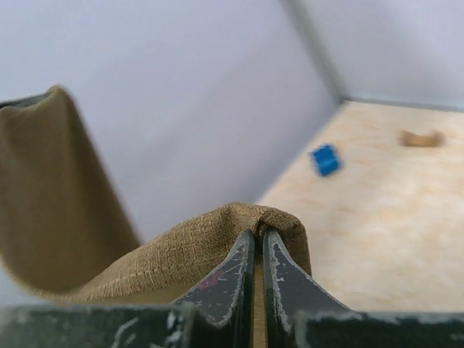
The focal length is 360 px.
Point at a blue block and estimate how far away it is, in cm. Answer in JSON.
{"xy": [327, 162], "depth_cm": 81.7}
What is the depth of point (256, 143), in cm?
93.6
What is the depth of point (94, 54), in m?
0.68
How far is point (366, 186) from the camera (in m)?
0.75
